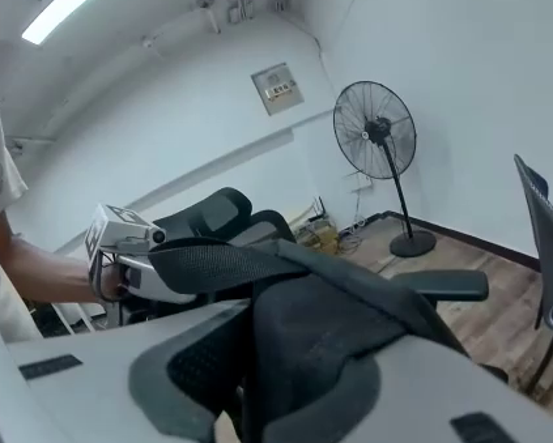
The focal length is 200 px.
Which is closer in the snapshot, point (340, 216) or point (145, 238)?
point (145, 238)

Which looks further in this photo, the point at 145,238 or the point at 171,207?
the point at 171,207

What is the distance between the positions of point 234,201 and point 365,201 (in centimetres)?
210.5

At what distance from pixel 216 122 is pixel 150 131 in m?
0.854

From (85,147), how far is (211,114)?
193.2 centimetres

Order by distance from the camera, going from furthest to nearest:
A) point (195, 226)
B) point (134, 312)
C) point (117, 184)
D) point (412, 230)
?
point (117, 184), point (412, 230), point (195, 226), point (134, 312)

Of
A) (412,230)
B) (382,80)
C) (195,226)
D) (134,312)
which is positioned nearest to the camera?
(134,312)

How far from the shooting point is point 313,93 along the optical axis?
2.052 m

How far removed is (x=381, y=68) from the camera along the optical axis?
128.5cm

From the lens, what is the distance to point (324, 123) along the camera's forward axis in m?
2.143

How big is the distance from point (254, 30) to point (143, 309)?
2950 mm

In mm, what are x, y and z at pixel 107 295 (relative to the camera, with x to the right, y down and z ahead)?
(-185, 87, 172)

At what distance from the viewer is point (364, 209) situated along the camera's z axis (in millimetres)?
2386

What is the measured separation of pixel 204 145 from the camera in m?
2.125

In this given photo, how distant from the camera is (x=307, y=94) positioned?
2055mm

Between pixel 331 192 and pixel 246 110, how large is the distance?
4.625 ft

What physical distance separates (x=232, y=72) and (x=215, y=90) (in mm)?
306

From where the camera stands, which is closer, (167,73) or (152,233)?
(152,233)

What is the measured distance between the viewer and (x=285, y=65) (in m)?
1.955

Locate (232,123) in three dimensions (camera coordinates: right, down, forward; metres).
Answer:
(-0.510, -1.136, 2.089)

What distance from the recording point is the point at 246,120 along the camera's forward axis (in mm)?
2093

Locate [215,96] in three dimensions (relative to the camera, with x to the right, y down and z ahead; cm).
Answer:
(-71.5, -147.4, 199.3)

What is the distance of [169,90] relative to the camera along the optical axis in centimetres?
192.1
